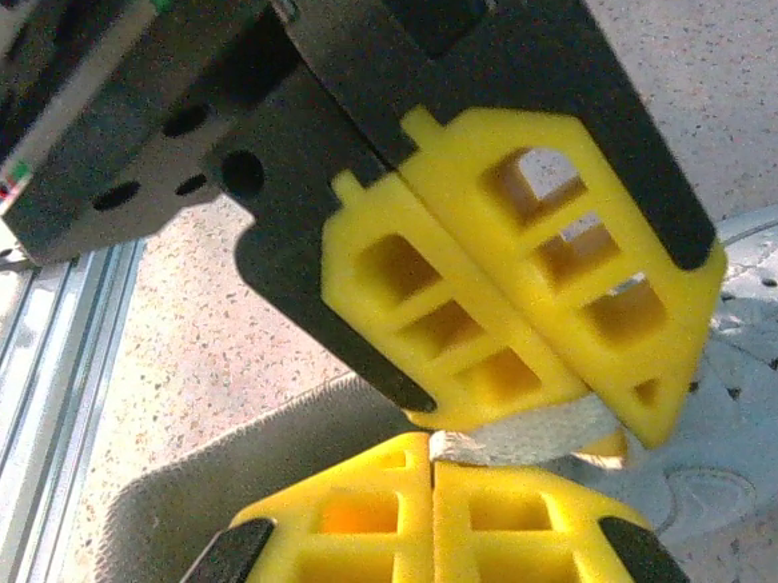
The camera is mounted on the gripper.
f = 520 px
The shoe at <758, 443> lies roughly eight centimetres from the fingertips.
